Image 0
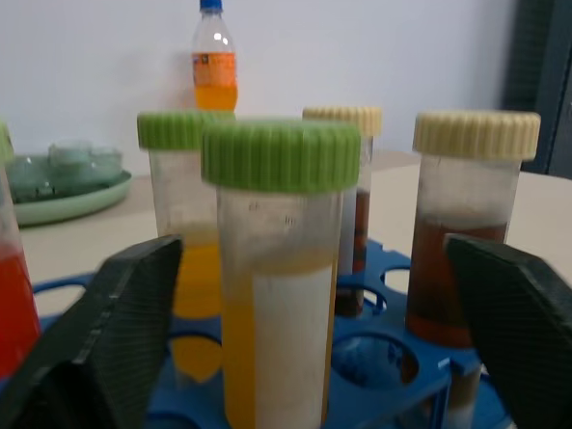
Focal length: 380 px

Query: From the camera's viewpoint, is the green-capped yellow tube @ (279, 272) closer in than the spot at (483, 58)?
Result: yes
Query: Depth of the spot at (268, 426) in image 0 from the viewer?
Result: approx. 9 cm
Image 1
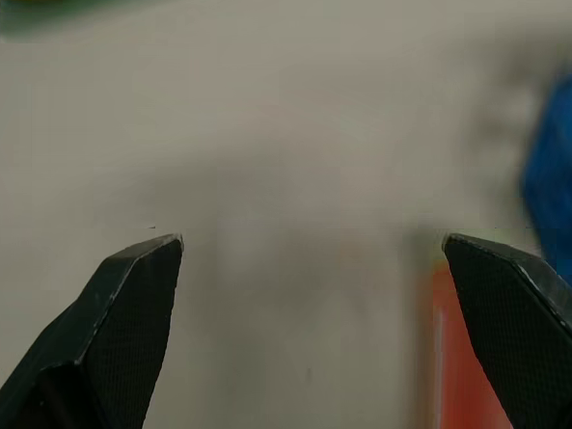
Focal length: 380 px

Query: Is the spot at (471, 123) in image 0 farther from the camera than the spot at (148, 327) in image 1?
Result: yes
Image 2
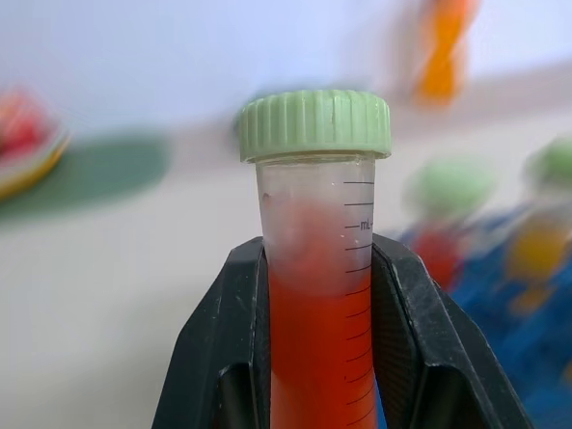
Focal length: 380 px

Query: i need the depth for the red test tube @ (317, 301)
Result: approx. 8 cm
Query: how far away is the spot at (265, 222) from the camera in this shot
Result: approx. 8 cm
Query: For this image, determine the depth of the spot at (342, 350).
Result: approx. 8 cm
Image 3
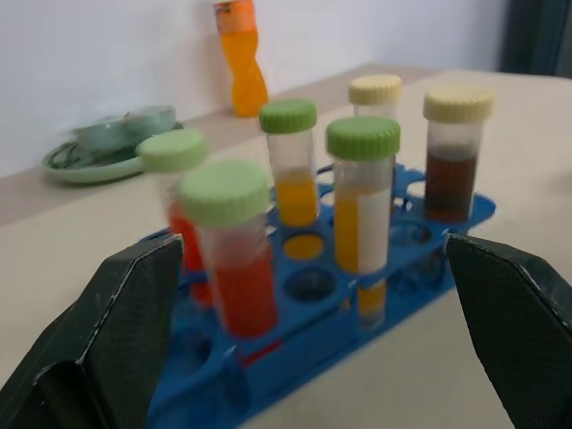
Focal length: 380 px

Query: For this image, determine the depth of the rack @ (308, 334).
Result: approx. 18 cm
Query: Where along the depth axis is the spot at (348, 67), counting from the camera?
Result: approx. 83 cm
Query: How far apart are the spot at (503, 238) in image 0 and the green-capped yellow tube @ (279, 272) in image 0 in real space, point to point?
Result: approx. 8 cm
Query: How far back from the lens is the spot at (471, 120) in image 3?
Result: approx. 20 cm
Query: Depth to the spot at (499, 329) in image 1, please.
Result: approx. 8 cm
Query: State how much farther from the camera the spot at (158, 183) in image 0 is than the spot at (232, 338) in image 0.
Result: approx. 4 cm
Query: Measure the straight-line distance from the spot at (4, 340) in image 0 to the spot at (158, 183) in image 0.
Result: approx. 7 cm
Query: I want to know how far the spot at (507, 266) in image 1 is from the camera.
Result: approx. 7 cm
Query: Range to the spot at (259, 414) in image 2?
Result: approx. 6 cm
